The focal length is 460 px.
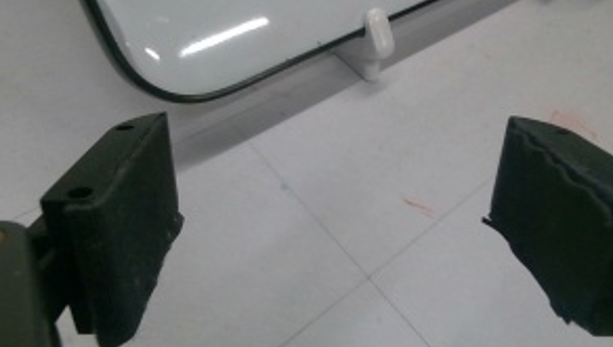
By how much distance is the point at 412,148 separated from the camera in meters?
0.215

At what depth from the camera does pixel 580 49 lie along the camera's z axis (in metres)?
0.288

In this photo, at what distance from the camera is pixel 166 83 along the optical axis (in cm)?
16.5

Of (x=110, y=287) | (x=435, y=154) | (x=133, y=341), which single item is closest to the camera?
(x=110, y=287)

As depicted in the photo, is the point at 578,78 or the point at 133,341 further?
the point at 578,78

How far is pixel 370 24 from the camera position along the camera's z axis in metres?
0.213

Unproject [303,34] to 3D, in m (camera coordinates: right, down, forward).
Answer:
(-0.001, -0.059, 0.196)

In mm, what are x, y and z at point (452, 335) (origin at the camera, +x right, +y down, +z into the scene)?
(53, 59, 165)

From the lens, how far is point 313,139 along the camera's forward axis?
0.207 metres

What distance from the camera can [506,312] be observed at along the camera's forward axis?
17.4 cm

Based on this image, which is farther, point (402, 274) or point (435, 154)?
point (435, 154)

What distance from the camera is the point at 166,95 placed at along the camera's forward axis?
16.6 centimetres

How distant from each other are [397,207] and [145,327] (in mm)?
108

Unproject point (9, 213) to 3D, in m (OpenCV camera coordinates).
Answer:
(-0.107, 0.014, 0.163)

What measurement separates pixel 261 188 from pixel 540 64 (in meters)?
0.192

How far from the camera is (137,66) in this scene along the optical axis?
158 millimetres

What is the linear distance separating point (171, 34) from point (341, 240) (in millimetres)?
99

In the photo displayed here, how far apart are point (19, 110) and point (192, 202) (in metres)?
0.084

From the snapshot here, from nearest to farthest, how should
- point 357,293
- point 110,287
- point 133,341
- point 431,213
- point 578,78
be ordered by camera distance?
point 110,287, point 133,341, point 357,293, point 431,213, point 578,78

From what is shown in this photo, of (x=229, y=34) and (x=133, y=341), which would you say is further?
(x=229, y=34)

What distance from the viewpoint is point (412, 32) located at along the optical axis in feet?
0.876

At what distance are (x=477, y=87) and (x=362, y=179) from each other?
0.098m

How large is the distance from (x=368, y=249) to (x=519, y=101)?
133mm
